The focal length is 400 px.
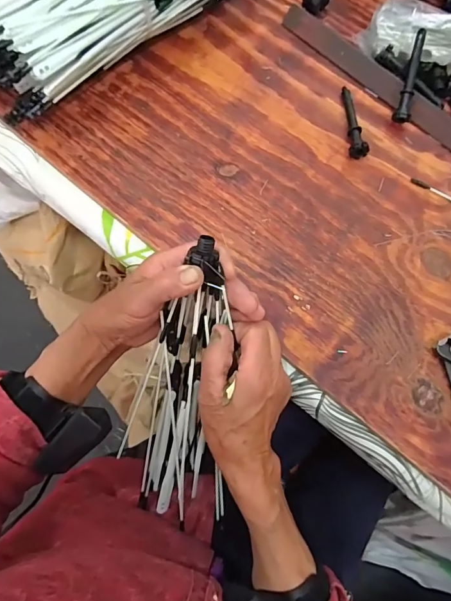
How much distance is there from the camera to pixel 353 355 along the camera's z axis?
0.38 m

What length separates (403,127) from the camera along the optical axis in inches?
18.34

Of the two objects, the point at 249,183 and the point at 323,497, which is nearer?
the point at 249,183

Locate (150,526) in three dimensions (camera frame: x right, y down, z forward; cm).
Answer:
(-7.7, 23.9, 43.0)

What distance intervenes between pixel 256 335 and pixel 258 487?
0.411ft

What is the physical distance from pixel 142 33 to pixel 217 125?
12.2cm

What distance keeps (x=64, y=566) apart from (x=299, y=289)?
0.944 ft

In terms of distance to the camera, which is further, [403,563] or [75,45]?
[403,563]

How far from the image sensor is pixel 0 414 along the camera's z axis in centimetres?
35.5

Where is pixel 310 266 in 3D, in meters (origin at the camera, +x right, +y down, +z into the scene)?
(0.089, -0.034, 0.410)

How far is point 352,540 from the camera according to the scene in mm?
559

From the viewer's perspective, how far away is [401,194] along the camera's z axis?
1.430 ft

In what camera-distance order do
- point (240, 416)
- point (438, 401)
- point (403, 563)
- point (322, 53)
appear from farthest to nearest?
point (403, 563), point (322, 53), point (438, 401), point (240, 416)

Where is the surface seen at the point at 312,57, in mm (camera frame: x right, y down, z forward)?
(111, -302, 501)

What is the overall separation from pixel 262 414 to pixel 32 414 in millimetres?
204

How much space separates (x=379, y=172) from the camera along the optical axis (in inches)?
17.57

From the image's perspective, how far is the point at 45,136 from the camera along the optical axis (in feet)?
1.51

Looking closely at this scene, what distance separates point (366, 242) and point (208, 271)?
0.629 ft

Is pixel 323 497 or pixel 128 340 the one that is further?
pixel 323 497

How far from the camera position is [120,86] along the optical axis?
48.1 centimetres

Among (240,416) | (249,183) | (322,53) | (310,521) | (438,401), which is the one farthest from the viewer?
(310,521)

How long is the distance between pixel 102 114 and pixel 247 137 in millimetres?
166

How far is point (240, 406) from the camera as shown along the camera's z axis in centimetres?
32.2
